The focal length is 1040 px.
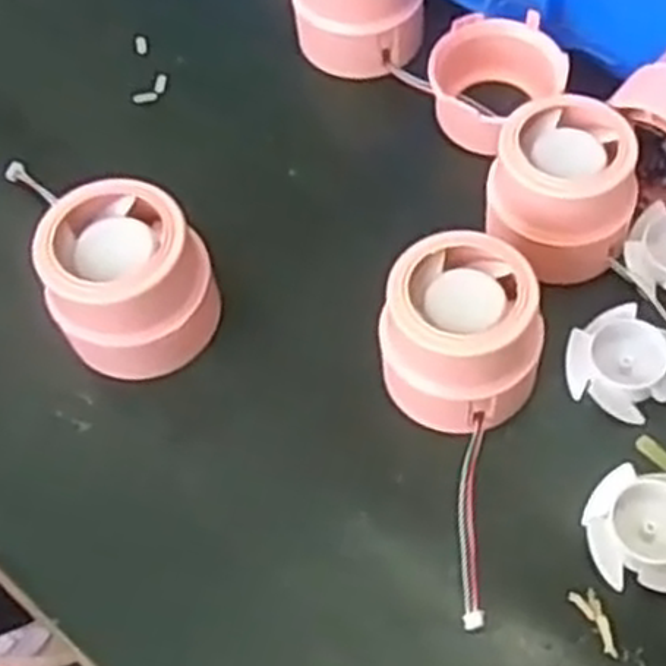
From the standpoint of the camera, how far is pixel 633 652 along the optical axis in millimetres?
307

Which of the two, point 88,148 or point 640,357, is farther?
point 88,148

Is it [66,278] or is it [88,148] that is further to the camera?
[88,148]

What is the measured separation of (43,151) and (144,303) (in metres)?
0.11

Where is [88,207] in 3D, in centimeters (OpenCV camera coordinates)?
(-8.0, -4.1, 35.5)

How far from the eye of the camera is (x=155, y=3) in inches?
18.67

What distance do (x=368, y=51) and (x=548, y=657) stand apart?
252 mm

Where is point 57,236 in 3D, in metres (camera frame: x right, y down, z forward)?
(-0.088, -0.031, 0.350)

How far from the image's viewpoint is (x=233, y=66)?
454mm

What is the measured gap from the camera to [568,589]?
0.32 metres

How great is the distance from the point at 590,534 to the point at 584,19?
0.720 feet

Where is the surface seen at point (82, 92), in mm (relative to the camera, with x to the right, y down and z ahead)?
(-103, -100, 449)

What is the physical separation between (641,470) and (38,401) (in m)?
0.21

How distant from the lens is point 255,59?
0.46 metres

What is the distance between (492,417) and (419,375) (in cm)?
3.4

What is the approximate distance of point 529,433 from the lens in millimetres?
350

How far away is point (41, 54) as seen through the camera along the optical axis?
46.2 cm

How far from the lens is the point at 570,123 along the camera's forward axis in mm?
372

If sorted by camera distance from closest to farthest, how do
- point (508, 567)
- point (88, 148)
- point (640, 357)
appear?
point (508, 567) → point (640, 357) → point (88, 148)

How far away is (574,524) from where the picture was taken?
1.074 feet

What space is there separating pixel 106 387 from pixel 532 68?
0.668 feet

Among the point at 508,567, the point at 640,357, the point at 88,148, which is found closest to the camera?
the point at 508,567

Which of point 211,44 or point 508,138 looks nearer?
point 508,138
